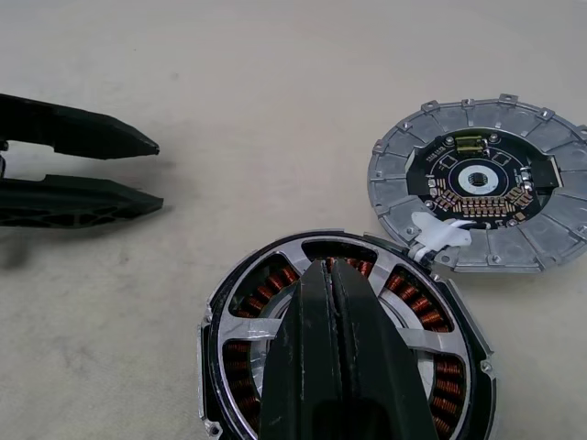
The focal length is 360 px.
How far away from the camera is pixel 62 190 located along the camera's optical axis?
159 mm

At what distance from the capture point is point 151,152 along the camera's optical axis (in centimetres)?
20.1

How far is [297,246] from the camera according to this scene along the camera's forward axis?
124mm

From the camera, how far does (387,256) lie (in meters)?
0.128

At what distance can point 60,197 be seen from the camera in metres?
0.158

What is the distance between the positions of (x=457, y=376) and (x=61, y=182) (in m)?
0.173

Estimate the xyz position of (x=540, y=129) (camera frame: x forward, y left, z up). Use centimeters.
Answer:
(15.3, -10.4, 3.7)

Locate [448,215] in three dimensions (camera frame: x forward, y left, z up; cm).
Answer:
(14.7, -6.3, 0.1)

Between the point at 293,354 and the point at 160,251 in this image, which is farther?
the point at 160,251

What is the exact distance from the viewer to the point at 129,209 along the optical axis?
0.181 meters

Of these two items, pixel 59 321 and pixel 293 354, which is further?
pixel 59 321

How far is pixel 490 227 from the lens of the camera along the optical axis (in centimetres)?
14.1

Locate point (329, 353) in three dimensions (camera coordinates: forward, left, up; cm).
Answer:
(6.4, -0.6, -2.4)

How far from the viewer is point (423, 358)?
0.116m

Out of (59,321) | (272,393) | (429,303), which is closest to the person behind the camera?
(272,393)

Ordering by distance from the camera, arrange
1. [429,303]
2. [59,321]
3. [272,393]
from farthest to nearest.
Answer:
[59,321]
[429,303]
[272,393]

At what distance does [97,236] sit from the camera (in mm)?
191

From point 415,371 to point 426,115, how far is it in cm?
13.7

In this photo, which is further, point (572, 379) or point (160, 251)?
point (160, 251)

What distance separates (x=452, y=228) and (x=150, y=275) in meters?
0.136

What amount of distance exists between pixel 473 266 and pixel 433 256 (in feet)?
0.047

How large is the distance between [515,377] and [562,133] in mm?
99
